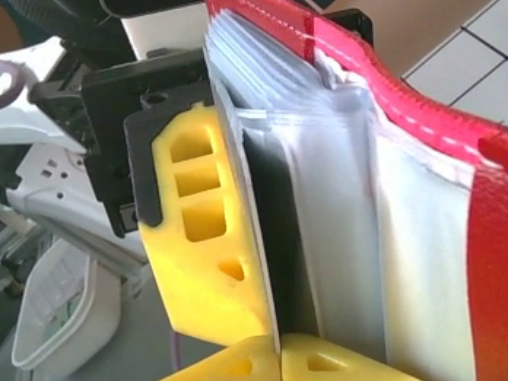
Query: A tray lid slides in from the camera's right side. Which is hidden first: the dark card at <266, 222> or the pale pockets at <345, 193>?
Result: the pale pockets
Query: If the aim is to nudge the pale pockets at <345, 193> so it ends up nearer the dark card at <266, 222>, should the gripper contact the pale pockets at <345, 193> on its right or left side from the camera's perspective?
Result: right
